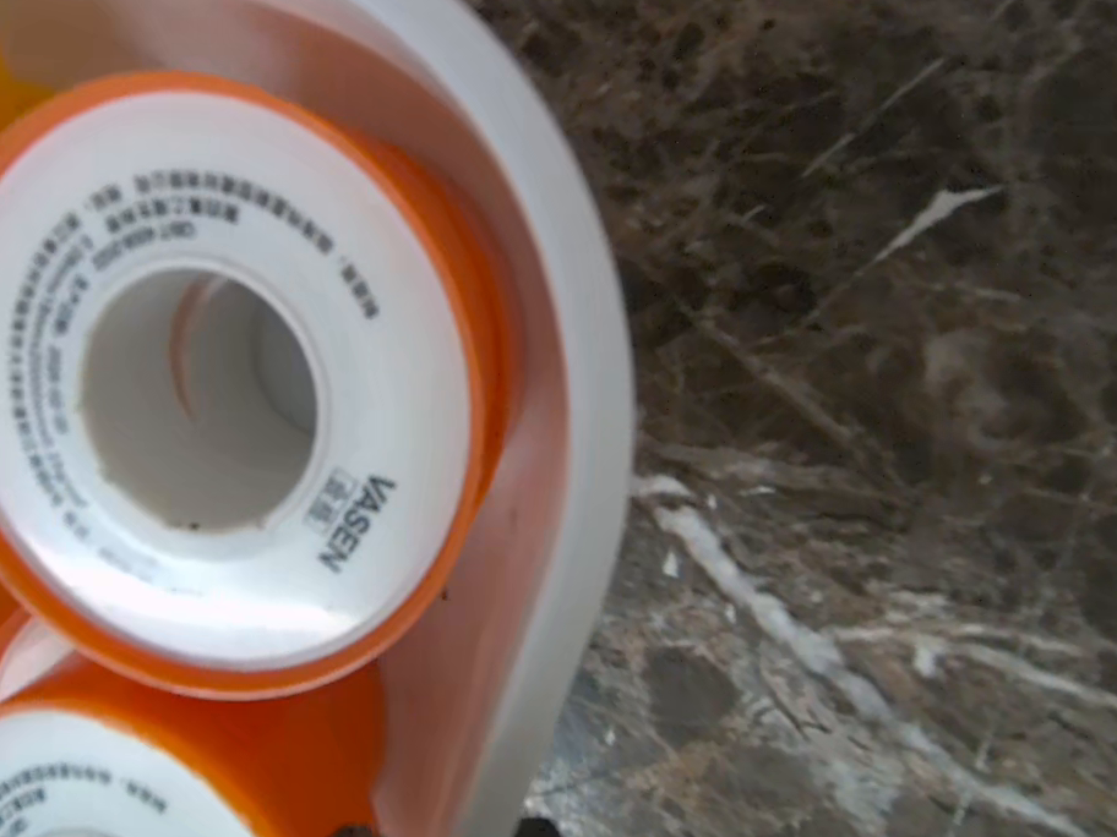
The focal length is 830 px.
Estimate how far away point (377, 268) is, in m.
0.091
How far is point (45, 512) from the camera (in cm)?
10.4
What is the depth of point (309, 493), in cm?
9.7
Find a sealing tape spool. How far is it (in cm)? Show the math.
Location: (164, 469)
Endpoints: (85, 651), (317, 118)
Apparent span = √((317 - 85)² + (651 - 118)²) = 581 px
Physical span ≈ 6.8 cm
Distance = focal length × physical span / apparent span = 830 × 6.8 / 581 = 9.7 cm
